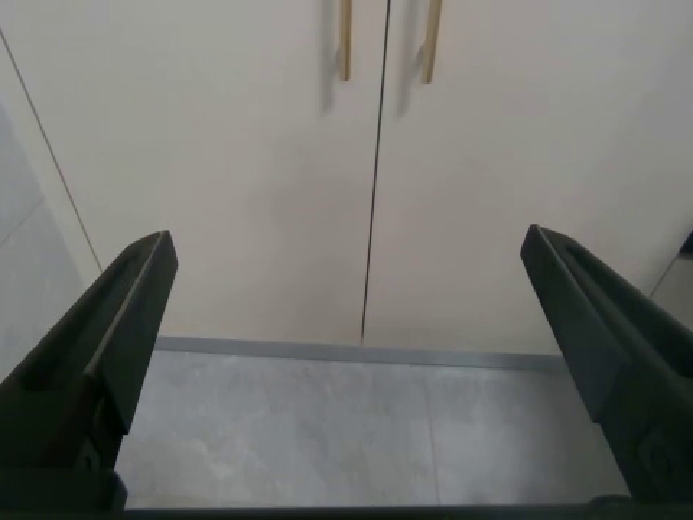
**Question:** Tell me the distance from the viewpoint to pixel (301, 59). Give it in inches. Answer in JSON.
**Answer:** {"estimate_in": 18.6}

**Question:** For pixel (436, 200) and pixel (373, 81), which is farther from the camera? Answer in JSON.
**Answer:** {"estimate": "pixel (436, 200)"}

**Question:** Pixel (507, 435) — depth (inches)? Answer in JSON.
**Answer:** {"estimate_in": 31.0}

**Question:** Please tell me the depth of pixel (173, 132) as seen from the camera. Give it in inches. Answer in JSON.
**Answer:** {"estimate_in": 20.3}

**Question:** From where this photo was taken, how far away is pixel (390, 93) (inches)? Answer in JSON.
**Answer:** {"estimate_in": 19.6}

